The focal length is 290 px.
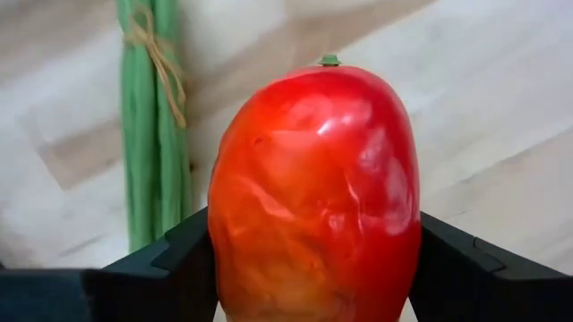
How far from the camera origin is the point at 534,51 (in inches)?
5.50

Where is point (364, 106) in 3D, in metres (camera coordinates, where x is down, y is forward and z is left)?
(-0.014, 0.071, -0.019)

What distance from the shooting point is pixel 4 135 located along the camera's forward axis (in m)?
0.14

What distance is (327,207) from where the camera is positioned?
67 millimetres

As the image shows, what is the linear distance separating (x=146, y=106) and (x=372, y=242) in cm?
10.5

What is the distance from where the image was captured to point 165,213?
133mm

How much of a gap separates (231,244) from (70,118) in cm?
12.4

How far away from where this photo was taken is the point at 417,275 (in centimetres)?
8.2

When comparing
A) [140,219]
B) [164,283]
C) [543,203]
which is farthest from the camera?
[543,203]

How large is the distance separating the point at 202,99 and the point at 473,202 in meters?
0.15

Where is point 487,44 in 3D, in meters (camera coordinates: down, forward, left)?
(-0.058, 0.139, -0.097)

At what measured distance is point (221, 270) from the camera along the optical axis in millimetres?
76

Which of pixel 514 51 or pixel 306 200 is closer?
pixel 306 200

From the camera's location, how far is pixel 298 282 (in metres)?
0.07

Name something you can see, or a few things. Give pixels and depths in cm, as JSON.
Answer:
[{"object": "glossy red-orange mango", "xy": [315, 192], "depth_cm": 6.7}]

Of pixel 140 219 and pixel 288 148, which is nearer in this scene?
pixel 288 148

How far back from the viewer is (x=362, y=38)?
5.43 inches

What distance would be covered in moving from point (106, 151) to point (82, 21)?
0.06m
